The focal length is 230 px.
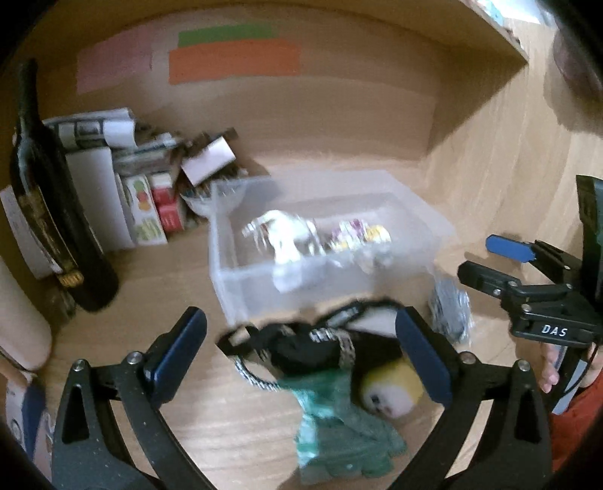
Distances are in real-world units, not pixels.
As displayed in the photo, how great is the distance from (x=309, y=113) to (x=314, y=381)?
384 mm

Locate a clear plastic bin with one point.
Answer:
(414, 211)

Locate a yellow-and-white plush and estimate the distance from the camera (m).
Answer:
[392,388], 0.129 m

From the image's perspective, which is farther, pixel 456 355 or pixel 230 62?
pixel 230 62

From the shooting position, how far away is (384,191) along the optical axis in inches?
13.43

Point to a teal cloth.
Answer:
[339, 426]

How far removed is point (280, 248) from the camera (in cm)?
22.7

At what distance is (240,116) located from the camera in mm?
324

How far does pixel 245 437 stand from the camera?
0.419 feet

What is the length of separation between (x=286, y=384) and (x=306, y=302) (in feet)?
0.328

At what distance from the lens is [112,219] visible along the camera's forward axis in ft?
0.742

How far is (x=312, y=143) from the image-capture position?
391 millimetres

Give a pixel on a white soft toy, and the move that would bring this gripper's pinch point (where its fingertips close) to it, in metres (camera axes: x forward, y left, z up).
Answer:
(286, 233), offset (0.090, 0.013, 0.044)

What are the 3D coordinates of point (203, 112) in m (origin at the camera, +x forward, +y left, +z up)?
(0.299, 0.153, 0.206)

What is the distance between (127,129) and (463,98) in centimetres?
55.9

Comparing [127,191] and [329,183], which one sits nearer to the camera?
[127,191]

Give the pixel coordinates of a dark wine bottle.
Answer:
(41, 196)

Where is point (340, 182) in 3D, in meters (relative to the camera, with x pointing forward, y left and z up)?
(0.327, -0.058, 0.089)

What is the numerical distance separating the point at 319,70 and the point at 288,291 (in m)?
0.348

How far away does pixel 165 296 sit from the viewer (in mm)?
226

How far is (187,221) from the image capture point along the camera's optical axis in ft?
1.042
